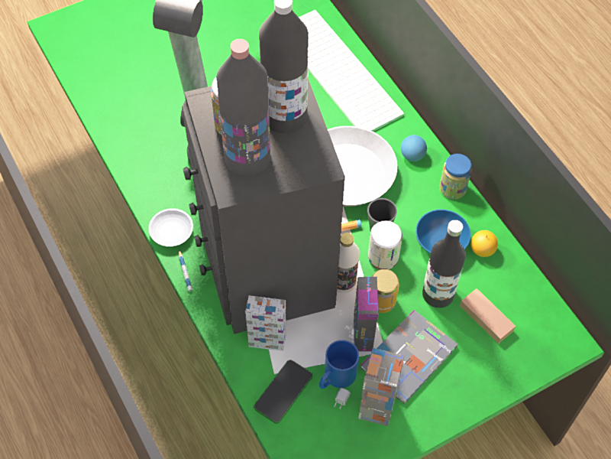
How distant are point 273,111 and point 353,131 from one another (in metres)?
0.697

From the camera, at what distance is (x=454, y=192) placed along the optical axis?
2468mm

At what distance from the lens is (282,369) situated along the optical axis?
7.369 ft

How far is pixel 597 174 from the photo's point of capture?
10.907ft

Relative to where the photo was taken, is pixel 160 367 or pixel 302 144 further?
pixel 160 367

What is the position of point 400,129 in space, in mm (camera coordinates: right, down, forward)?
(248, -260, 2614)

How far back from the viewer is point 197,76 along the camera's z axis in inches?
87.44

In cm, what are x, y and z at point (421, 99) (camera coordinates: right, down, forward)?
(30.6, -34.3, 264.9)

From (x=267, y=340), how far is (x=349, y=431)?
27.0 centimetres

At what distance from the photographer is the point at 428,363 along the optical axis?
7.381 ft

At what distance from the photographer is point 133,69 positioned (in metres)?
2.713

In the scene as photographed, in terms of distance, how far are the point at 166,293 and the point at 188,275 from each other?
0.725 meters

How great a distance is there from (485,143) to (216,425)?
1.117 meters

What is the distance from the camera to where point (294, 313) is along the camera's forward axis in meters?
2.298

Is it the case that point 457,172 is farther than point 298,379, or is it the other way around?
point 457,172

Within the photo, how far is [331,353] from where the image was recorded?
2.226m

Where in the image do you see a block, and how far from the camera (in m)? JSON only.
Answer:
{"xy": [487, 316], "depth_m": 2.301}

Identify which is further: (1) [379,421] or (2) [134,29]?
(2) [134,29]

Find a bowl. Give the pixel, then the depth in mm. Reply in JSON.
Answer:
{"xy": [170, 227], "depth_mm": 2446}
